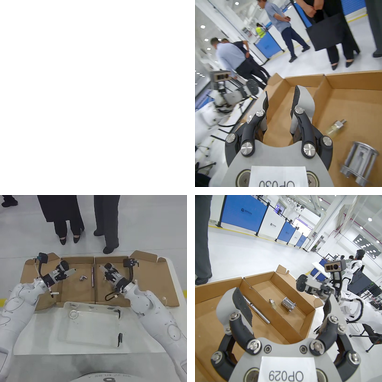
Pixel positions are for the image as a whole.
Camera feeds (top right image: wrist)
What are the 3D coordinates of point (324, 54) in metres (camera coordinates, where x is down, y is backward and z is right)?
(-0.791, -1.776, 0.734)

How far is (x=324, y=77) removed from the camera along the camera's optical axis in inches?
11.20

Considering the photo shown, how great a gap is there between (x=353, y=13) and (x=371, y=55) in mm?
1657

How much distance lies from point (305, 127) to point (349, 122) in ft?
0.69

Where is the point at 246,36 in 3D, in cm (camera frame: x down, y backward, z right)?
(-255.0, -361.0, -193.0)

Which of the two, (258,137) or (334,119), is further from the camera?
(334,119)

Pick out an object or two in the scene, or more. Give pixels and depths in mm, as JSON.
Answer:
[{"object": "ribbed silver metal cylinder", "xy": [358, 157], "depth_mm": 144}, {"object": "small brass-coloured fitting", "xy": [335, 126], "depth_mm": 216}, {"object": "open brown cardboard box", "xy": [358, 79], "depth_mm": 232}]

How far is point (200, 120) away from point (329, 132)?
0.44 m

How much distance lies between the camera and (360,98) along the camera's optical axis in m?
0.24

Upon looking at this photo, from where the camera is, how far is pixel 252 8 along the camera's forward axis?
3974 millimetres

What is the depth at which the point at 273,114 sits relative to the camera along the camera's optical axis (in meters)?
0.41

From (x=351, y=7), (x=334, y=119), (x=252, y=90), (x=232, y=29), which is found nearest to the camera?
(x=334, y=119)

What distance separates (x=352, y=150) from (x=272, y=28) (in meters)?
4.20

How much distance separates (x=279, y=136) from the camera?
32.1 centimetres

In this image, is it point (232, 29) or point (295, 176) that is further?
point (232, 29)

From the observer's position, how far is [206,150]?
2.42 meters

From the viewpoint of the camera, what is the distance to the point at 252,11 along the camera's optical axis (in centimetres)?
403.6

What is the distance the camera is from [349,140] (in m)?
0.20
